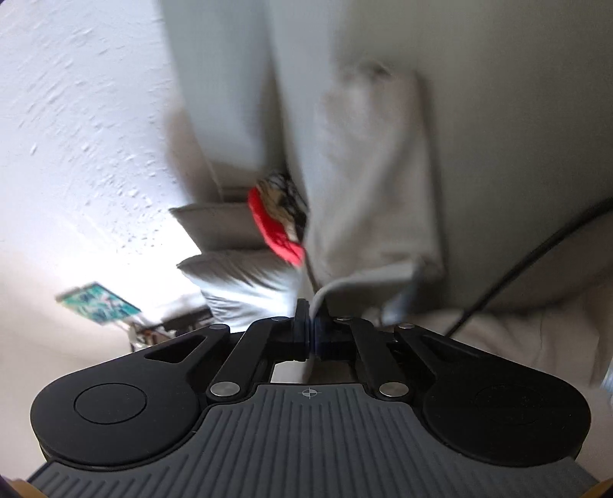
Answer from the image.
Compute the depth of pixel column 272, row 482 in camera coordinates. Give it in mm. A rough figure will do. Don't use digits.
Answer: thirty-three millimetres
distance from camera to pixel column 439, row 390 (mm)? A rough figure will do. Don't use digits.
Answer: fifty-three millimetres
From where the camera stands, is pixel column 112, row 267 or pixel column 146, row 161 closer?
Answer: pixel column 146, row 161
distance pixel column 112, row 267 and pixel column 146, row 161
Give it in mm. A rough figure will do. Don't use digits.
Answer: six hundred seventy-four millimetres
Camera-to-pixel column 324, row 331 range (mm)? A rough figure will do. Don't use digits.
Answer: ninety-four millimetres
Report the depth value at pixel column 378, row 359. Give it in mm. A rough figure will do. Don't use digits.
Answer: sixty-nine millimetres
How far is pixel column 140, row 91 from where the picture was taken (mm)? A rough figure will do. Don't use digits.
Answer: six hundred eighteen millimetres
